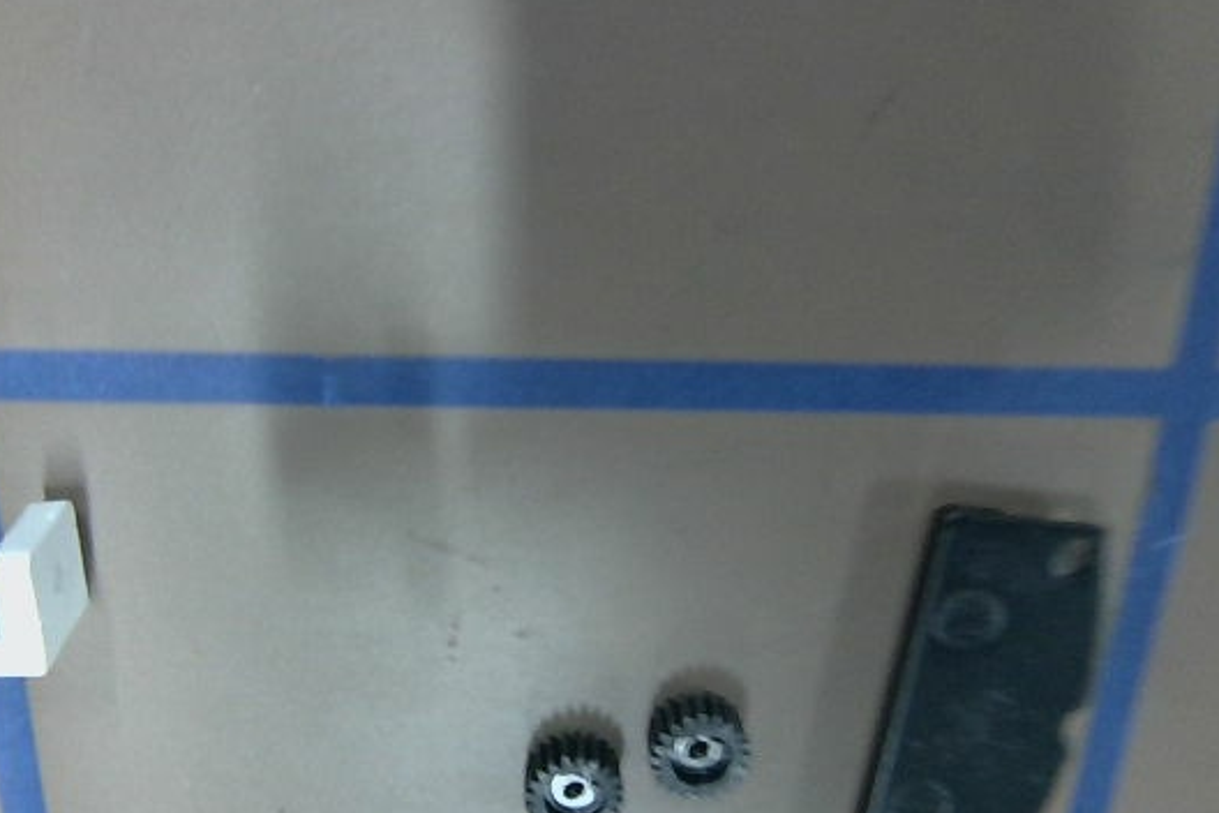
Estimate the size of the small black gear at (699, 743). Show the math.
Actual span: about 2.2 cm
Endpoints: (699, 694), (699, 795)
Span in the image = 795 - 694 = 101 px
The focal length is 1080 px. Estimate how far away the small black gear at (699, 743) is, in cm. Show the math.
Distance from the camera = focal length * actual span / span in the image = 1080 * 2.2 / 101 = 23.5 cm
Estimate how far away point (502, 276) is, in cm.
20.4
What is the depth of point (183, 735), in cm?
23.5
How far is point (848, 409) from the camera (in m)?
0.217
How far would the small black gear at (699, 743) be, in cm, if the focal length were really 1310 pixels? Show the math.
Distance from the camera = focal length * actual span / span in the image = 1310 * 2.2 / 101 = 28.5 cm
